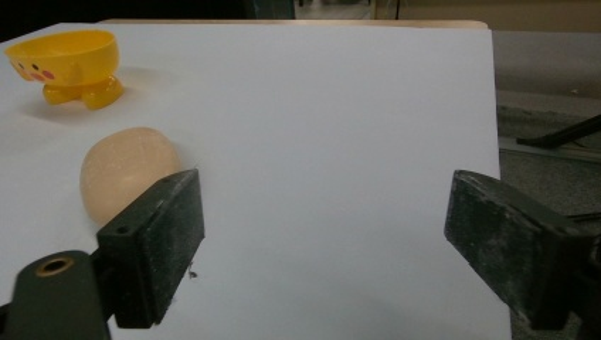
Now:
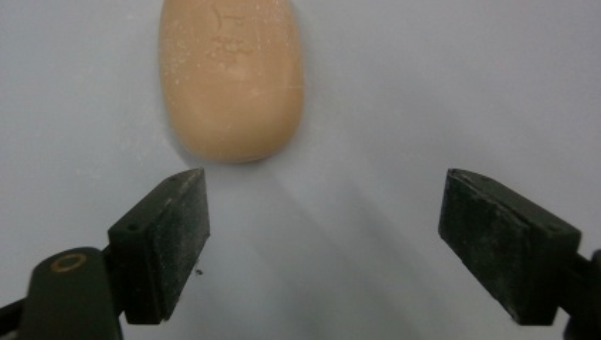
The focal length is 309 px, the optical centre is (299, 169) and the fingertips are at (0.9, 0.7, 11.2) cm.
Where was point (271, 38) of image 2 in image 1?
[151, 153]
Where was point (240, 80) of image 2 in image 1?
[131, 180]
